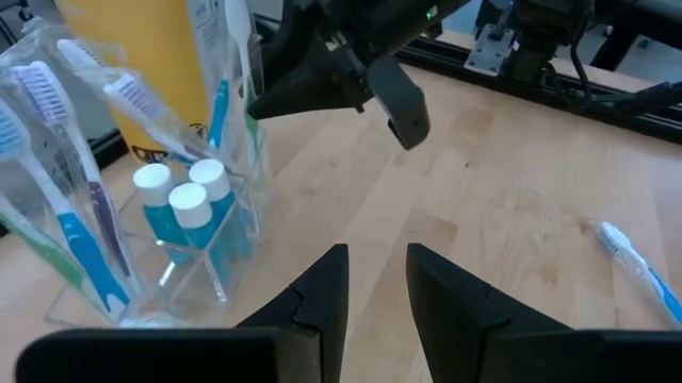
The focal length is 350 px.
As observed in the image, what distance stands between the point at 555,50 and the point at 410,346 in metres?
0.453

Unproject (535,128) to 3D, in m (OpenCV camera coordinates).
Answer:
(0.255, -0.089, 0.455)

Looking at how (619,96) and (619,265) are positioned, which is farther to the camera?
(619,96)

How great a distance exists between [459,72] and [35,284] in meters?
0.549

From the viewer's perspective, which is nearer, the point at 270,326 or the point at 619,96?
the point at 270,326

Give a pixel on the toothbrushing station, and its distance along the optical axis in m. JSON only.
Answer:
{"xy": [161, 202], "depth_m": 0.224}

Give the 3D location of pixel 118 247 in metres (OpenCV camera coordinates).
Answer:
(-0.131, 0.031, 0.199)

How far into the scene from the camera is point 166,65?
0.262 metres

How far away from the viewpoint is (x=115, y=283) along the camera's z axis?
0.186 m

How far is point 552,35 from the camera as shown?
46.1 centimetres

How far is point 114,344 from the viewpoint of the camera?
3.6 cm

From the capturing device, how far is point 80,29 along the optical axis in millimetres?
244

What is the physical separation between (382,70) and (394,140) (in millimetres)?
227

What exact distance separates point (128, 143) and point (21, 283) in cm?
13.6

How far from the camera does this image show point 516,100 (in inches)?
19.58

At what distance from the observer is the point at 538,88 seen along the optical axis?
48.8cm

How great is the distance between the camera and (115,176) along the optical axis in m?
0.345

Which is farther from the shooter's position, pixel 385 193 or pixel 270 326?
pixel 385 193
